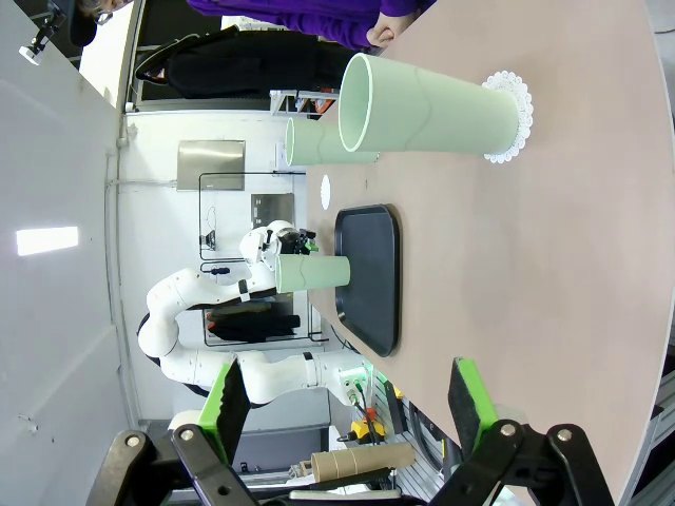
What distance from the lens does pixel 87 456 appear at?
8.319ft

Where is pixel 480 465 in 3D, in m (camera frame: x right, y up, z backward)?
(0.033, -0.049, -0.079)

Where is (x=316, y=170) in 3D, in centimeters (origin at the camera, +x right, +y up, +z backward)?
(-7.9, 28.2, -113.5)

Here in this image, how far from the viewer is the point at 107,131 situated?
3479 mm

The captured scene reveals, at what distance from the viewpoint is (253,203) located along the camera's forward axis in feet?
14.46

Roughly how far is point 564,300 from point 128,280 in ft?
15.26

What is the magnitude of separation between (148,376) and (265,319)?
1.67 m

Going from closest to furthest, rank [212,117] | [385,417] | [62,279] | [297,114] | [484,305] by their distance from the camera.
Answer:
1. [484,305]
2. [385,417]
3. [62,279]
4. [297,114]
5. [212,117]

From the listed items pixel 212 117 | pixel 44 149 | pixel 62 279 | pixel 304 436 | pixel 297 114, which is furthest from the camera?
pixel 304 436

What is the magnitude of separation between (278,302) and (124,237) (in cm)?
201.0

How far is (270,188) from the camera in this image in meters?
4.45

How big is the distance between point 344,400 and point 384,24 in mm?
1040

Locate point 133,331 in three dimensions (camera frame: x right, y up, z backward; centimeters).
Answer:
(-252.4, -82.1, -409.2)

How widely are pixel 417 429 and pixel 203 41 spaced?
2418mm

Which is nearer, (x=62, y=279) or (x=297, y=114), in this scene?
(x=62, y=279)

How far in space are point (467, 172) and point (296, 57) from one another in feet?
7.09

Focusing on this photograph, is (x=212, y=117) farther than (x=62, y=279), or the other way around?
(x=212, y=117)

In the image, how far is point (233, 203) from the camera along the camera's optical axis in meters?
4.33

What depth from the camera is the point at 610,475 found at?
0.22 metres

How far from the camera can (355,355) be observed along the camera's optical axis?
1.17 metres

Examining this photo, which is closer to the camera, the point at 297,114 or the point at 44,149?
the point at 44,149

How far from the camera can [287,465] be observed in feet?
16.14

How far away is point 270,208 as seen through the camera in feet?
14.65
